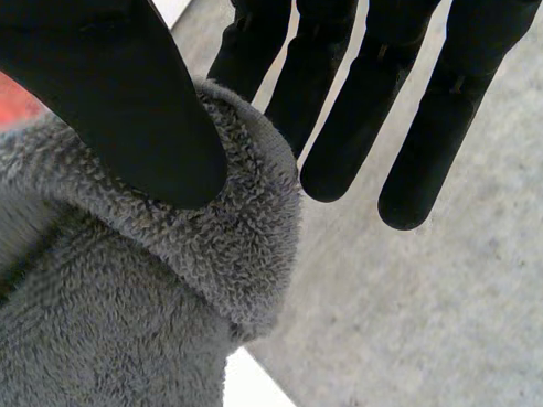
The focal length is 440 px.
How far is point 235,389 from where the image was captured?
68.3cm

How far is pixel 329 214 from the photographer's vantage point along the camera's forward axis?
747 mm

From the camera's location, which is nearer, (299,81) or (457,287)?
(299,81)

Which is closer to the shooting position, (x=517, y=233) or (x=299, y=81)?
(x=299, y=81)

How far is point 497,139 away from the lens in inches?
25.81

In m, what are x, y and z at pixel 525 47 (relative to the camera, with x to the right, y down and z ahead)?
(0.383, -0.234, 0.657)

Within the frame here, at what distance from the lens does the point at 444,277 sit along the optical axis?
2.155ft

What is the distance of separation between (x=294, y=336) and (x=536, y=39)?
0.60 m

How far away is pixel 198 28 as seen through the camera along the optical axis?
93.8 centimetres

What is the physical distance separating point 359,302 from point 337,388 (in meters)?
0.14

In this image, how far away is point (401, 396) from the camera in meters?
0.66

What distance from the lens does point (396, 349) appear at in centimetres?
66.9

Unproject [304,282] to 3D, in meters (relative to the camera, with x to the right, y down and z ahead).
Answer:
(0.056, 0.137, 0.749)

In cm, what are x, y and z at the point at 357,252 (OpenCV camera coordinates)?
(14.1, 8.1, 71.8)

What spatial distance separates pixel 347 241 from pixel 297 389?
26.5 cm

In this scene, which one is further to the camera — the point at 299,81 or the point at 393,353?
the point at 393,353

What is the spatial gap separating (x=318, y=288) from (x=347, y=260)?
68 millimetres

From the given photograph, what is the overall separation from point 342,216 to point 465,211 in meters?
0.19

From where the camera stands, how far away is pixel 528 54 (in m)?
0.65

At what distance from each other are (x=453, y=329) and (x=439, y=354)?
1.69 inches

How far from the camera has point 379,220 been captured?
711 mm
